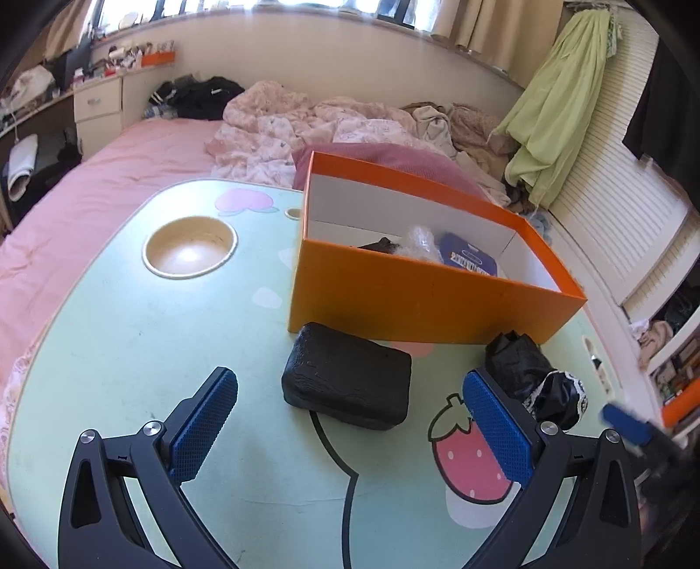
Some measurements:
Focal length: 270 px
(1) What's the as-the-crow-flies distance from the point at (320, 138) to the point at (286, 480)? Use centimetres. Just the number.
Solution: 74.3
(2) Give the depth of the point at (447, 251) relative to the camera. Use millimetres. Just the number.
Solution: 236
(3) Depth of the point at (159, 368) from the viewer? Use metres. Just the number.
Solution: 0.117
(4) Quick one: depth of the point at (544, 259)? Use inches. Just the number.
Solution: 8.4
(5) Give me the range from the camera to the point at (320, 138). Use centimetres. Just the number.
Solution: 64.0
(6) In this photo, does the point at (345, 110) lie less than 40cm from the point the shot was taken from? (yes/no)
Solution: no
